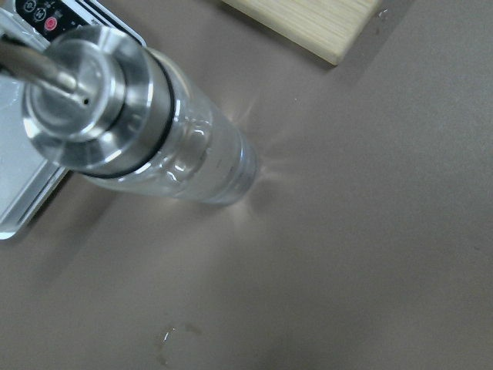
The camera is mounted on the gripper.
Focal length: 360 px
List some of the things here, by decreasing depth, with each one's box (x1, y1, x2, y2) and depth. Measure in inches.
1. silver kitchen scale: [0, 0, 145, 240]; 10.8 in
2. wooden cutting board: [223, 0, 381, 65]; 10.1 in

